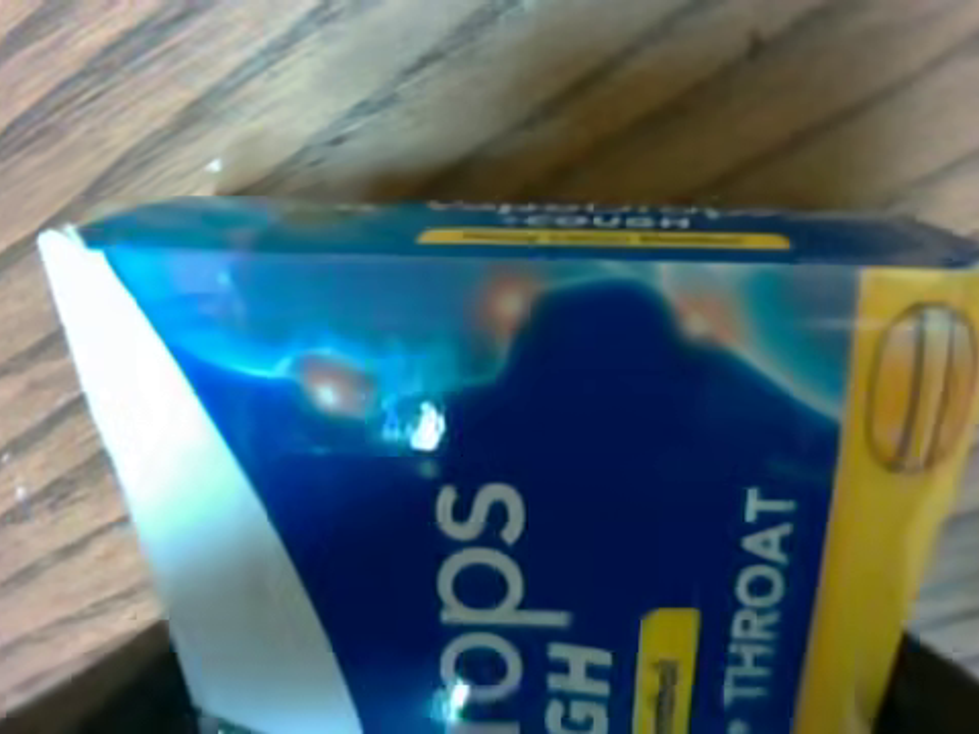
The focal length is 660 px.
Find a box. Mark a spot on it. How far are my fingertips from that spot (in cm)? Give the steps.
Where the fingertips would meet: pixel (520, 607), depth: about 9.5 cm
Box: pixel (588, 449), depth: about 5.4 cm
Ahead = object depth - fingertip depth = 5.4 - 9.5 = -4.1 cm
Right of the fingertips: about 0.6 cm
Down from the fingertips: about -2.8 cm
Distance = sqrt(ahead^2 + right^2 + down^2) = sqrt((-4.1)^2 + 0.6^2 + (-2.8)^2) = 5.0 cm
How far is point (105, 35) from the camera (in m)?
0.079
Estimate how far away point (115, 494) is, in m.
0.102
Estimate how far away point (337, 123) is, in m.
0.080
